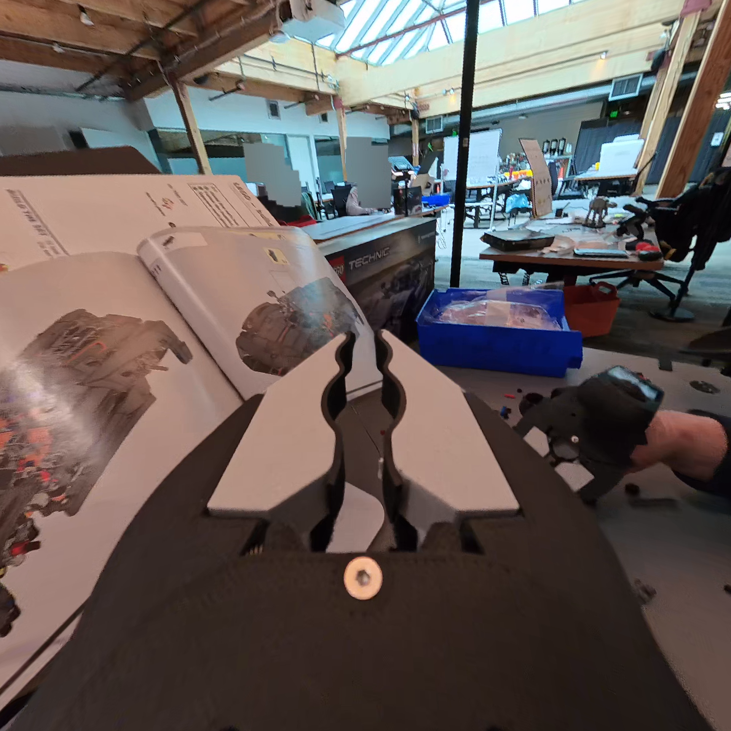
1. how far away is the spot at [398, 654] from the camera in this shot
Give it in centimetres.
4.2 centimetres
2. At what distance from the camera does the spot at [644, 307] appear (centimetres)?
241.8 centimetres
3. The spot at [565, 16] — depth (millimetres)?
4717 millimetres
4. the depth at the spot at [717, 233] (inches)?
80.8 inches
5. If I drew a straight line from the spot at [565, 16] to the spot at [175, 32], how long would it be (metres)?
5.864 metres
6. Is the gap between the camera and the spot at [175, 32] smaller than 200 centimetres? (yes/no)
no
